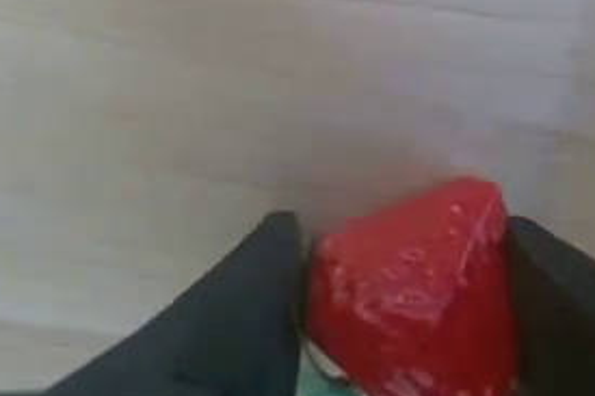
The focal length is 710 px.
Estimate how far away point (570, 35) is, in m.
0.109
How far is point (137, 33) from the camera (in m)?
0.103
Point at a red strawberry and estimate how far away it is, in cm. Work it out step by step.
Pixel: (412, 323)
Opposite edges: (307, 317), (507, 303)
Size in pixels = √((507 − 307)² + (317 − 303)²) = 200 px
Real size ≈ 2.7 cm
Depth = focal length × real size ÷ size in pixels = 710 × 2.7 ÷ 200 = 9.6 cm
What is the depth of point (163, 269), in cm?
11.5
